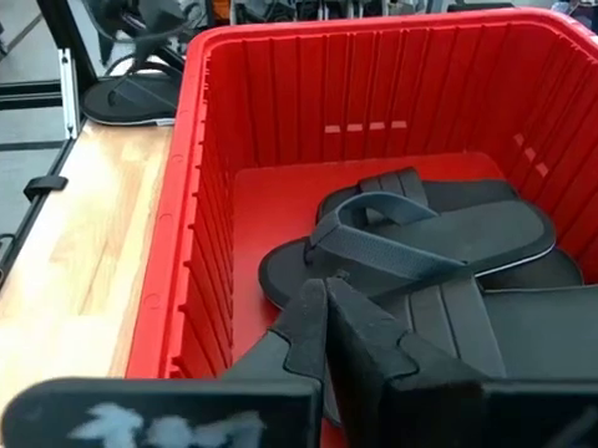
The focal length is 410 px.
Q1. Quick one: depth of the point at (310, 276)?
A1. 419 millimetres

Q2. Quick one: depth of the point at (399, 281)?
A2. 369 millimetres

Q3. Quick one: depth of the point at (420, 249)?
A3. 397 millimetres

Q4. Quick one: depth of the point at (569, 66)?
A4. 454 millimetres

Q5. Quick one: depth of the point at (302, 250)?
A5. 444 millimetres

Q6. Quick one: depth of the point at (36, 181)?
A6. 594 millimetres

